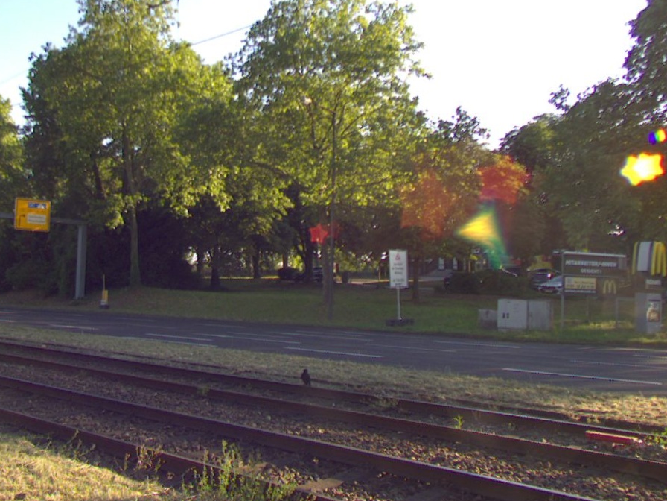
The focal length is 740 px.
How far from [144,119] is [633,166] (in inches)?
1051

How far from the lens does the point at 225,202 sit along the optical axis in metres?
49.0

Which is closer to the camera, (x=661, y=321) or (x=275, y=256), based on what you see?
(x=661, y=321)

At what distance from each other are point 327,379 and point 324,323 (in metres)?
23.0

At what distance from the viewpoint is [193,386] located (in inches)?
475

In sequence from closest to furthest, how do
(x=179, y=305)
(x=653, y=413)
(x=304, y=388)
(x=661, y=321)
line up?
1. (x=653, y=413)
2. (x=304, y=388)
3. (x=661, y=321)
4. (x=179, y=305)

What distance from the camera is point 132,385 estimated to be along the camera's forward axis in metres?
11.7

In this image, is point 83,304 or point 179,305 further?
point 83,304

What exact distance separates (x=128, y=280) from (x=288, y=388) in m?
41.3

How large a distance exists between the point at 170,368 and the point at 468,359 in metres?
8.34

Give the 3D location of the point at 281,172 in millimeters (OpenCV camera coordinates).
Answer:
(-2895, -4108, 40531)

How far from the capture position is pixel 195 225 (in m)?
52.8

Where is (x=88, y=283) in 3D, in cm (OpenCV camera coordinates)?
(-1835, 243, 5369)

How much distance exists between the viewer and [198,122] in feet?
120

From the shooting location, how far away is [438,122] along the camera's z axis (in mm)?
35517

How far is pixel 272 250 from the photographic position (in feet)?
175

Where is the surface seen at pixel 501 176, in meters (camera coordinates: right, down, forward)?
(11.36, -5.05, 55.21)

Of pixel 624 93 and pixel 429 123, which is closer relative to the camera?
pixel 429 123

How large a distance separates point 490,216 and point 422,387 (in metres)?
44.5

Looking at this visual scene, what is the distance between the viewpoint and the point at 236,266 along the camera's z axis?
51.6 metres

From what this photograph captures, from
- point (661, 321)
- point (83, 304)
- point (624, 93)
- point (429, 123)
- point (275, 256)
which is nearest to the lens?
point (661, 321)

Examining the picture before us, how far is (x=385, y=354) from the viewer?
64.6 ft

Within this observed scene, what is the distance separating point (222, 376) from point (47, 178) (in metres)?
48.5
